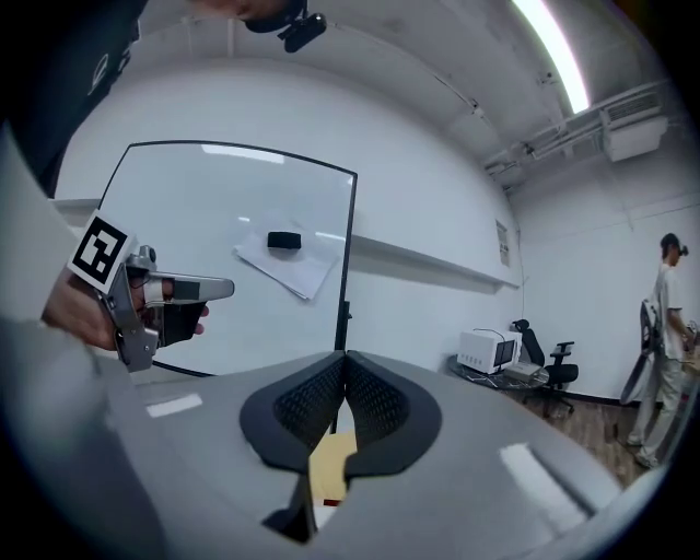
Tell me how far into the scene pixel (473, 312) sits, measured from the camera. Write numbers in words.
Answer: One thousand four hundred thirty-five millimetres
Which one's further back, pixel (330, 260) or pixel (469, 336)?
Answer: Pixel (469, 336)
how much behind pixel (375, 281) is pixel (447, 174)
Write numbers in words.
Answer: Two hundred twenty-nine millimetres
